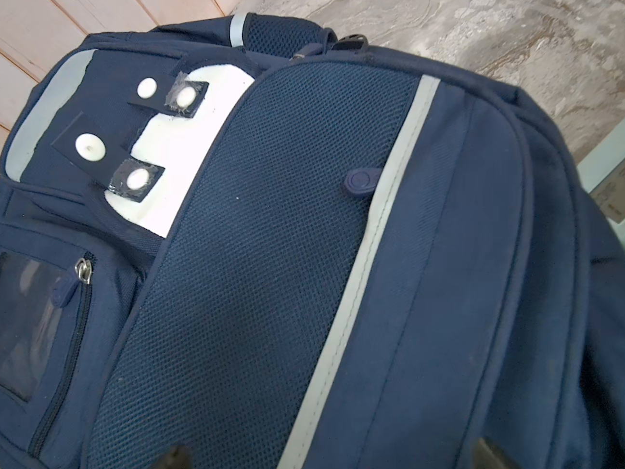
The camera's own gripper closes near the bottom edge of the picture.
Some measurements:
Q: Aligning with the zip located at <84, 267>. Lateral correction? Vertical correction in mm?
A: 139 to the left / 7 up
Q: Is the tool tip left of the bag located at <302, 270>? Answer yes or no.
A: no
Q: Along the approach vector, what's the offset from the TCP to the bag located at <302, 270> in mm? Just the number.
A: 69
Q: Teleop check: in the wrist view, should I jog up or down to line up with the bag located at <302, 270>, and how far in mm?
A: 23 up
